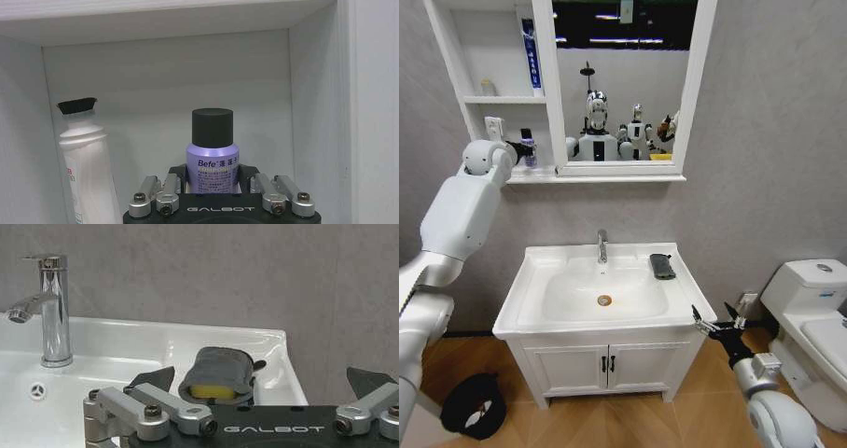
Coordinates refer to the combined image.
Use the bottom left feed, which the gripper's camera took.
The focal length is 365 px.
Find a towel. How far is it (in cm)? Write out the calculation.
Position in the image: (218, 368)
Edge pixels: (191, 367), (253, 388)
Apparent span = √((253 - 191)² + (388 - 367)²) = 65 px
Real span ≈ 9.8 cm
Depth = focal length × real span / apparent span = 365 × 9.8 / 65 = 55.0 cm
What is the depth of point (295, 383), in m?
0.513
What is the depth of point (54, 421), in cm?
57.6
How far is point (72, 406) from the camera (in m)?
0.579
